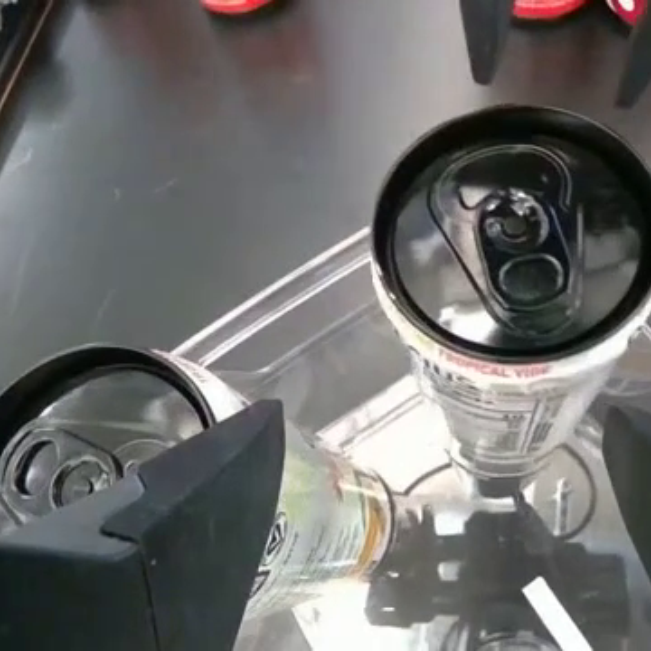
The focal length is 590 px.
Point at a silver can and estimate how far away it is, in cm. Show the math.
Position in the image: (518, 228)
Opposite edges: (379, 199), (617, 357)
Span in pixels = √((617 - 379)² + (357 - 199)²) = 286 px
Real span ≈ 5.2 cm
Distance from the camera = focal length · real span / span in pixels = 590 · 5.2 / 286 = 10.7 cm
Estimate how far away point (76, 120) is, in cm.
35.7
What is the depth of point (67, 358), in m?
0.108
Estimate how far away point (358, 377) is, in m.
0.272
